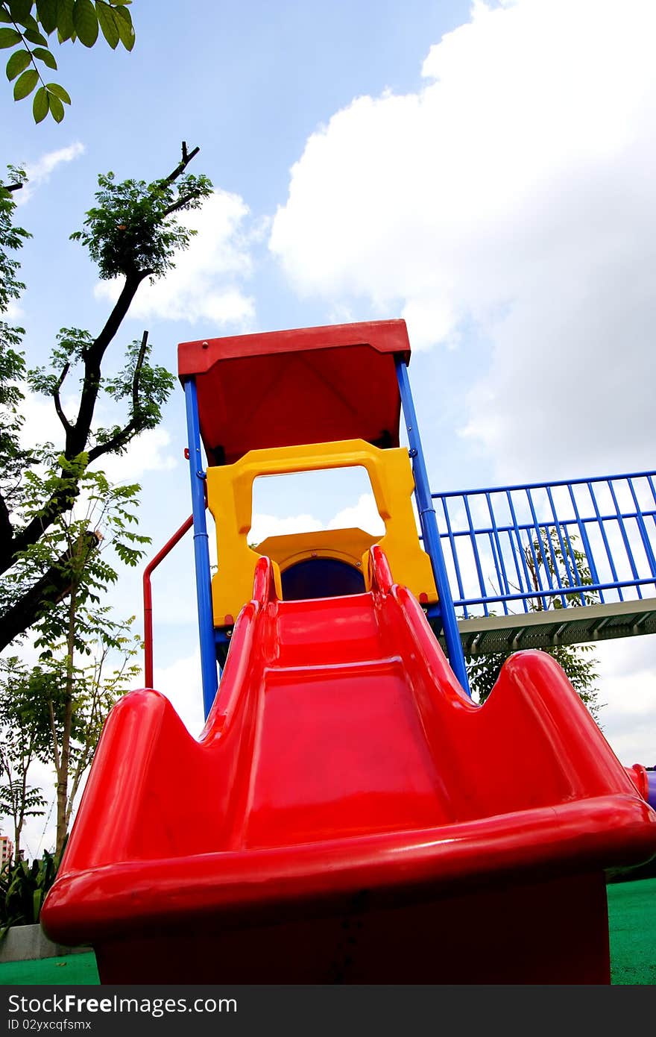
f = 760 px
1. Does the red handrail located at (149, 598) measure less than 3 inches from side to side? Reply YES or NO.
YES
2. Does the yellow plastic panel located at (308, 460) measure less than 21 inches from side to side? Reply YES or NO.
NO
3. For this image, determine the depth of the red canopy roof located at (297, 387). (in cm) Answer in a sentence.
In camera coordinates, the red canopy roof located at (297, 387) has a depth of 436.6 centimetres.
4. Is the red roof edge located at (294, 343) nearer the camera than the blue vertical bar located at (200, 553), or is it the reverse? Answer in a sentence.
Comparing the red roof edge located at (294, 343) and the blue vertical bar located at (200, 553), the smaller distance from the camera belongs to the blue vertical bar.
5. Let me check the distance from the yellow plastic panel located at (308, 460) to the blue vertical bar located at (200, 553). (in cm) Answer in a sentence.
The segment joining the yellow plastic panel located at (308, 460) and the blue vertical bar located at (200, 553) has a length of 64.2 centimetres.
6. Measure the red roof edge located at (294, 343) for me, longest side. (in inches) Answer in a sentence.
The overall length of the red roof edge located at (294, 343) works out to 46.3 inches.
